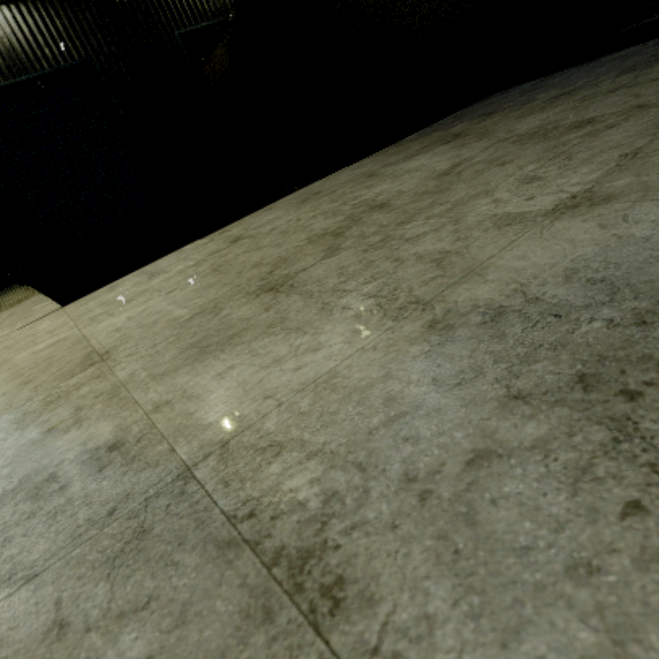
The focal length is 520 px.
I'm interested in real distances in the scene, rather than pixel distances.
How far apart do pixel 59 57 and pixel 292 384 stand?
13.1m

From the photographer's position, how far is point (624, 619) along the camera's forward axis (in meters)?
0.47

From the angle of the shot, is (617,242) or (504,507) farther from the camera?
(617,242)

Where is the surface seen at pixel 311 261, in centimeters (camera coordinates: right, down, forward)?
(-7, -29, 219)

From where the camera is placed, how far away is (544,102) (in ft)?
12.3

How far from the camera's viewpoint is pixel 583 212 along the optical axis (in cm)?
140

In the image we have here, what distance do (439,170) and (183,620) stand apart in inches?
107

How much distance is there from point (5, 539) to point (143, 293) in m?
2.29

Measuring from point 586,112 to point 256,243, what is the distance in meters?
2.01

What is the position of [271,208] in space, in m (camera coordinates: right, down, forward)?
(-0.53, -1.12, 4.73)

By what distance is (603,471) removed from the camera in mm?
615

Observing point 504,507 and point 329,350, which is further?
point 329,350

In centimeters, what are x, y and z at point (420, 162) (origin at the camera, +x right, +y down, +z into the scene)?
(63, -116, 353)

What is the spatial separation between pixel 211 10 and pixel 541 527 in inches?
586

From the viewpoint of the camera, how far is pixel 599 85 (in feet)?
11.3

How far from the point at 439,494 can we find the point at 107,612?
1.65 feet

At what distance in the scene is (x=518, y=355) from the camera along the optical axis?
910mm

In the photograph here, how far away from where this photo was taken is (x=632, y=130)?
6.53 feet

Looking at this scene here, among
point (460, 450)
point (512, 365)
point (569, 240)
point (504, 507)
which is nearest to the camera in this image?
point (504, 507)

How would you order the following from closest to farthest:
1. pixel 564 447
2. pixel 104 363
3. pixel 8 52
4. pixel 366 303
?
pixel 564 447
pixel 366 303
pixel 104 363
pixel 8 52

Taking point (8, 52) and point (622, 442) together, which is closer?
point (622, 442)

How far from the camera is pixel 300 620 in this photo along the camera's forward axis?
612mm

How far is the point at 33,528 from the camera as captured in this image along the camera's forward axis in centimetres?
108
